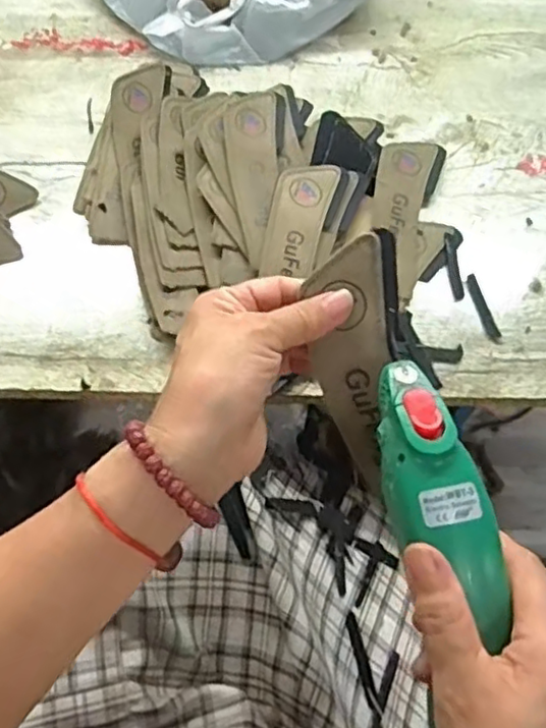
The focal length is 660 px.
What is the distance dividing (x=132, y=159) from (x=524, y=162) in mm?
341

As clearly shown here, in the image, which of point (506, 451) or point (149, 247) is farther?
point (506, 451)

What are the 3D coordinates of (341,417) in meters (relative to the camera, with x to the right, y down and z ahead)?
(0.035, 0.028, 0.353)

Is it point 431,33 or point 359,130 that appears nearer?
point 359,130

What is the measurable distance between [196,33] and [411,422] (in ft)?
1.534

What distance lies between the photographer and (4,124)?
57.0 cm

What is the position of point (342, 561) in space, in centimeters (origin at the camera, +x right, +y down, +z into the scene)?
(4.9, 14.0, 48.9)

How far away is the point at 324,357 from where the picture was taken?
34.3 centimetres

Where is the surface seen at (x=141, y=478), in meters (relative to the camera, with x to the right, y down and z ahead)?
(-0.058, 0.049, 0.287)

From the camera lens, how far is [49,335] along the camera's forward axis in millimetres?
475

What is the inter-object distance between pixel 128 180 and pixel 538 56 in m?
0.431

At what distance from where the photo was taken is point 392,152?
54.9 centimetres

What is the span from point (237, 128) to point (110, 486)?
336 millimetres

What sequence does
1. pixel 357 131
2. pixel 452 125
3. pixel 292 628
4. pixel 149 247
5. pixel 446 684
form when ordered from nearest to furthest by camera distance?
pixel 446 684, pixel 292 628, pixel 149 247, pixel 357 131, pixel 452 125

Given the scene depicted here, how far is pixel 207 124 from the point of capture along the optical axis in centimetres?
52.2

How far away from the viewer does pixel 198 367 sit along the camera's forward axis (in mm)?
295

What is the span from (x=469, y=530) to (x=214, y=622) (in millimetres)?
216

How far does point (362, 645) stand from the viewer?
1.528ft

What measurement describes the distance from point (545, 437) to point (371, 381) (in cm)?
81.5

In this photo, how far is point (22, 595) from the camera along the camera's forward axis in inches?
11.08

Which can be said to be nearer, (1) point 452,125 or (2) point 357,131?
(2) point 357,131

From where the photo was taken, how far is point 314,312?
12.82 inches

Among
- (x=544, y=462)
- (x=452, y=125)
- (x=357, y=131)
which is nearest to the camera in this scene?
(x=357, y=131)
